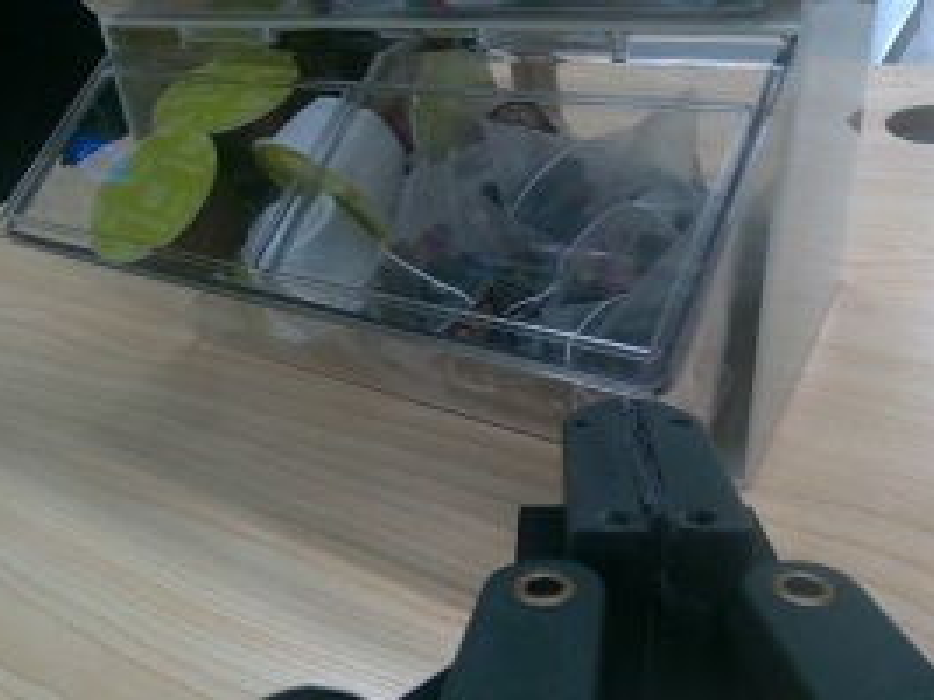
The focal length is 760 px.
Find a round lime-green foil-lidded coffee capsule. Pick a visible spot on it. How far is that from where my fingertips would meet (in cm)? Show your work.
Where the fingertips would meet: at (622, 463), depth: about 11.2 cm
Round lime-green foil-lidded coffee capsule: at (152, 194), depth: about 24.7 cm
Forward = object depth - fingertip depth = 24.7 - 11.2 = 13.5 cm
Right of the fingertips: about -14.2 cm
Down from the fingertips: about -8.0 cm
Distance = sqrt(forward^2 + right^2 + down^2) = sqrt(13.5^2 + (-14.2)^2 + (-8.0)^2) = 21.2 cm
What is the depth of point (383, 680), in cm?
21.0
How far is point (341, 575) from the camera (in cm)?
23.9
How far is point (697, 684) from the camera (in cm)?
8.2
